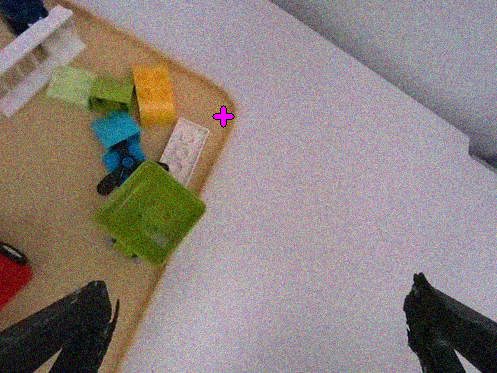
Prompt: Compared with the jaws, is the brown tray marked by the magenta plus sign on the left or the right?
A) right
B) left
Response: B

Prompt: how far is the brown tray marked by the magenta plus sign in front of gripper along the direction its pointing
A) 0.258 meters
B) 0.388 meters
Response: A

